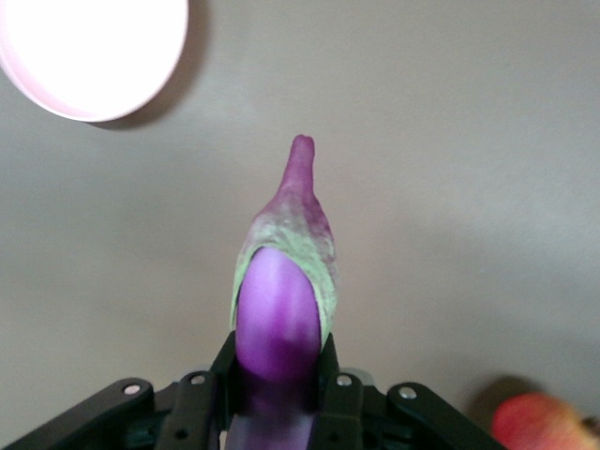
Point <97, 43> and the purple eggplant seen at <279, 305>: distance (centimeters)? About 35.7 centimeters apart.
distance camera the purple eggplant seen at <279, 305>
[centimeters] About 11.9 centimeters.
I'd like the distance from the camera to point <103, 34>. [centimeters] Roughly 34.2 centimeters from the viewpoint.
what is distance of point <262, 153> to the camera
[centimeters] About 34.7 centimeters from the camera.
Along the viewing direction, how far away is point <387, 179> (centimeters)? Maybe 33.5 centimeters.
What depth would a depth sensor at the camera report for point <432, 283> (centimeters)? Looks like 34.4 centimeters.
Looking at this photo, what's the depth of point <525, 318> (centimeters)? About 33.8 centimeters from the camera.
